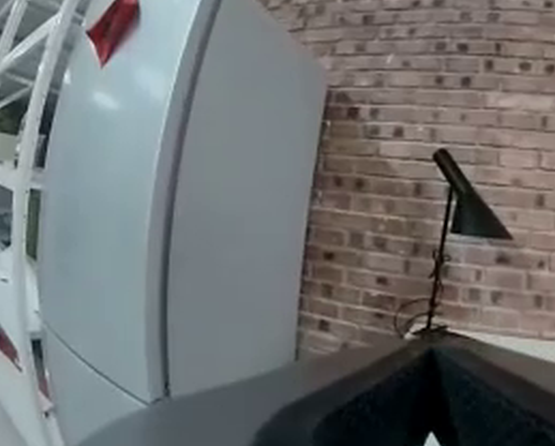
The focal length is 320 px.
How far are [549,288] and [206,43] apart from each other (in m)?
1.015

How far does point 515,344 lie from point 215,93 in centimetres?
95.9

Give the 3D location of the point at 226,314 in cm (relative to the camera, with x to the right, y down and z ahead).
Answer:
(-11.9, 20.0, 76.4)

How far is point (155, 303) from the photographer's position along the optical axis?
0.600 m

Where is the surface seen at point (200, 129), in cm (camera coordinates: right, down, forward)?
(-15.1, -17.0, 63.5)

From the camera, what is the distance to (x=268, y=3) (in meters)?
1.226

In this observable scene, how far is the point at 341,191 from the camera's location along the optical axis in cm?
102.0

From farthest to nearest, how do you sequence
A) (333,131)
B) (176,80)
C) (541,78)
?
(333,131)
(541,78)
(176,80)

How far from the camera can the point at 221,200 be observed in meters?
0.712

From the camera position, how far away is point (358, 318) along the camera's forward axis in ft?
3.255

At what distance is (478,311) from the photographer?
77.8 centimetres

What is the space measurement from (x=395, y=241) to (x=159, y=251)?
63.1cm

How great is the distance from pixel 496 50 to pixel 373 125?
0.460 meters

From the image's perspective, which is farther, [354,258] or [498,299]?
[354,258]

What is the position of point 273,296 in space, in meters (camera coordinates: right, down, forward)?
(-0.016, 0.198, 0.911)

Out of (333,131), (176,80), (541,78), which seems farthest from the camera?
(333,131)

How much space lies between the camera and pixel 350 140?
3.294 feet

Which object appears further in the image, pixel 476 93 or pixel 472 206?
pixel 476 93

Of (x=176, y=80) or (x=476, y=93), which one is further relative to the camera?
(x=476, y=93)

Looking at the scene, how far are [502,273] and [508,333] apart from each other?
0.591 feet

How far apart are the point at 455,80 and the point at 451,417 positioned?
3.231 feet

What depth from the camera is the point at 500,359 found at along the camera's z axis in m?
0.079

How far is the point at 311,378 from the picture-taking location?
0.288 feet
